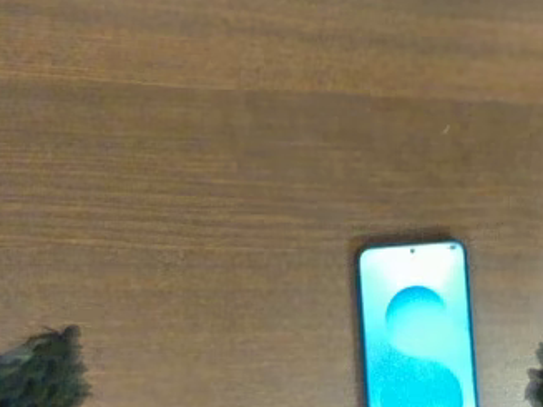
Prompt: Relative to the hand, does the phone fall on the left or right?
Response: Right, I think.

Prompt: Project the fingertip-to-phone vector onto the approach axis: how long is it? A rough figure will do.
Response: Looks like 179 mm.

